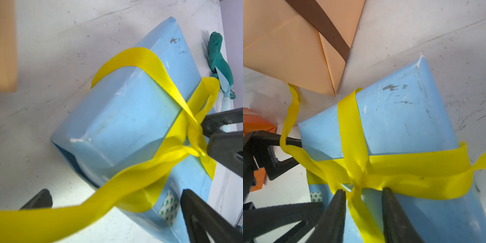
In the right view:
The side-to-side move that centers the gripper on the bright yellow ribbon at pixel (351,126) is 1.0 centimeters left.
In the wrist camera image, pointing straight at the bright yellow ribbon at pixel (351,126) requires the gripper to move up.
